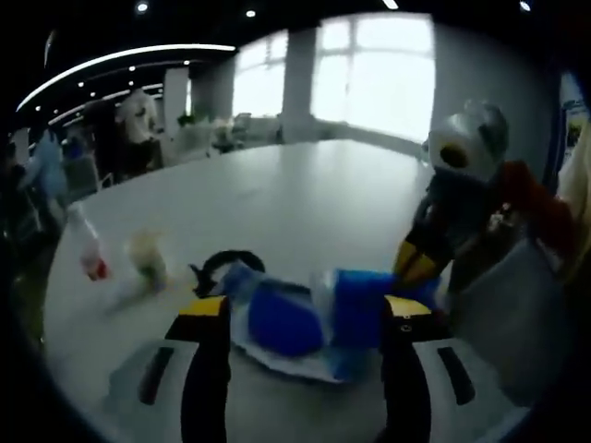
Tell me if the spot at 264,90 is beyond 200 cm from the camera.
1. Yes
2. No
1
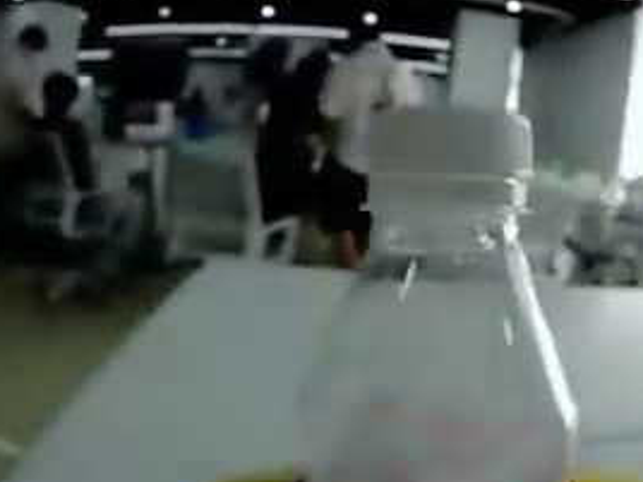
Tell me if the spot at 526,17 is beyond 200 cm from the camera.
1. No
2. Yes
2
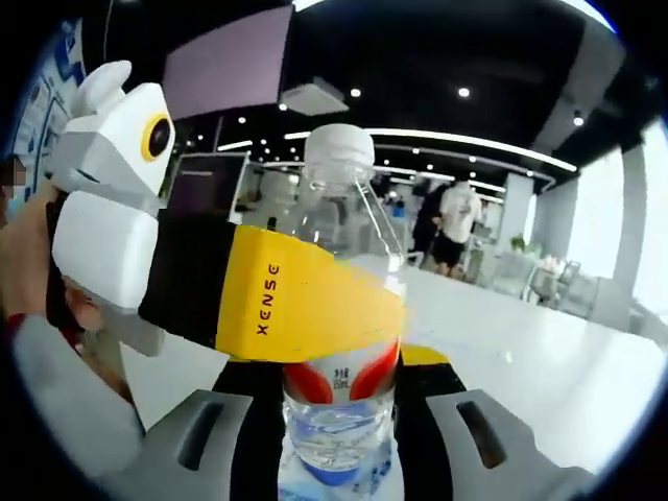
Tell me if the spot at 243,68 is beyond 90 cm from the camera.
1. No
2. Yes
1
